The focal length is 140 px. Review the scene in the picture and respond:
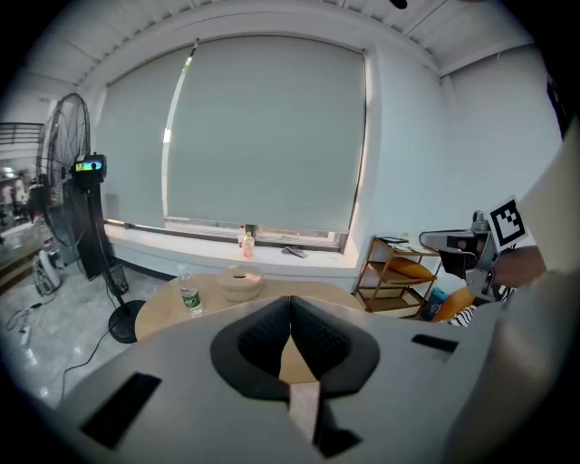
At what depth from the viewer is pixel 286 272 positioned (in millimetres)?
1132

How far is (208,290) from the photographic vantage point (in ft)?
2.048

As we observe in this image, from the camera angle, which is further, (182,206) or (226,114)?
(182,206)

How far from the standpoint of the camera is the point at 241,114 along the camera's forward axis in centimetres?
94.6

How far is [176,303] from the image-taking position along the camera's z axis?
48.8 centimetres

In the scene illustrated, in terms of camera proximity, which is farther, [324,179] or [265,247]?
[265,247]

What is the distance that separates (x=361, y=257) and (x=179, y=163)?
1.911 meters

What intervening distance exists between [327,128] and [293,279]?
4.530ft

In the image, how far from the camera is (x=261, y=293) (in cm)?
68.2

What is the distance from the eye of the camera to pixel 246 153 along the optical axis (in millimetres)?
1055

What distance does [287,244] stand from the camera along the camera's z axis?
1439 millimetres

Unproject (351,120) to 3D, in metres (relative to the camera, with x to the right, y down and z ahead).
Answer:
(0.567, -1.024, 1.015)

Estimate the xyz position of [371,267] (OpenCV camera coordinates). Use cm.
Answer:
(70.3, 33.5, 107.1)

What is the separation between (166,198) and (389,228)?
2176mm

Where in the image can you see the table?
(163, 308)

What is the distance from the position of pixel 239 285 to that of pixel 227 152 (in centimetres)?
108.1

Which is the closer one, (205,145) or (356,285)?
(205,145)

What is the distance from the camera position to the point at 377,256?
1.159 m
